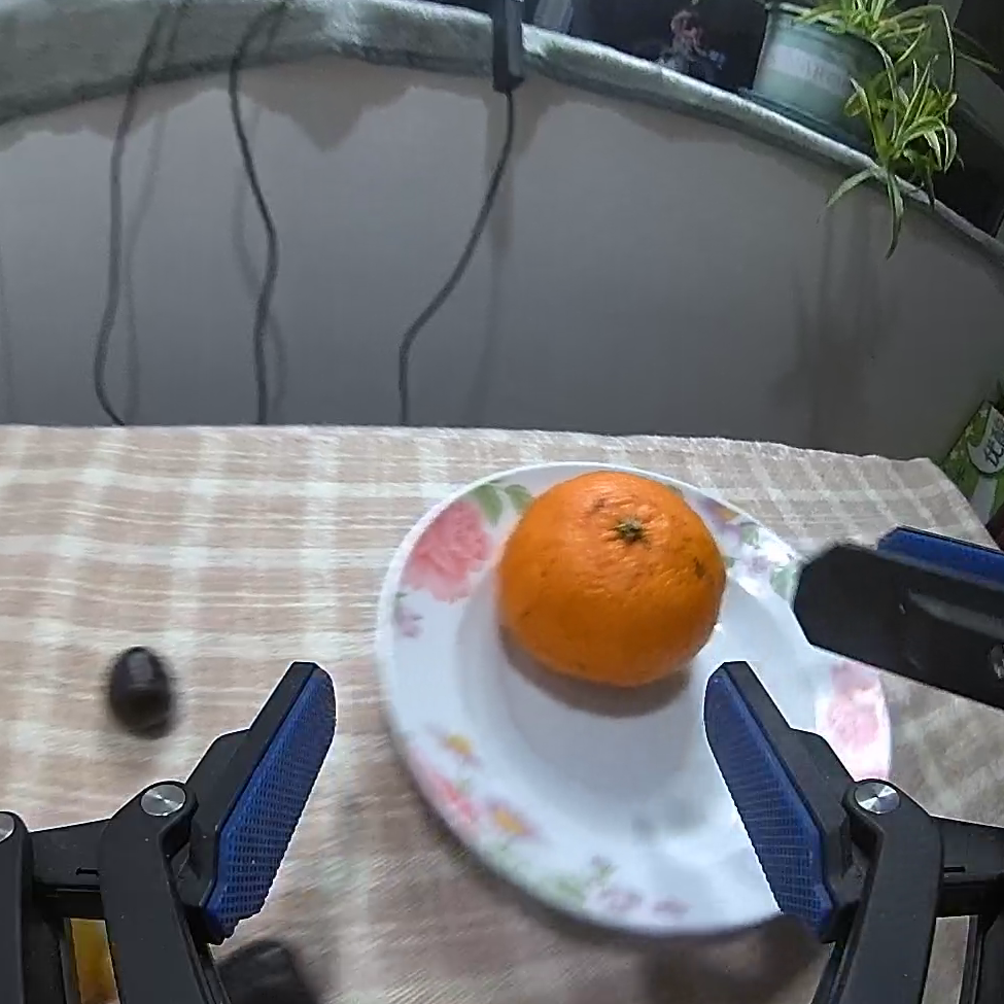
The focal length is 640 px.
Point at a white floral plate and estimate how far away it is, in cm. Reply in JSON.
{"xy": [595, 810], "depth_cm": 17.1}
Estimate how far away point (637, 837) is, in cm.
16.5
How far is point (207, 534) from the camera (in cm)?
21.7
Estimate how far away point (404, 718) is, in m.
0.152
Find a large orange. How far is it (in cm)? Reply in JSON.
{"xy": [613, 576], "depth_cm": 17.5}
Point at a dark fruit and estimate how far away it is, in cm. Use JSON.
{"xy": [271, 985], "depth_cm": 10.3}
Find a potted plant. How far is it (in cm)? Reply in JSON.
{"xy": [853, 69], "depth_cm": 38.8}
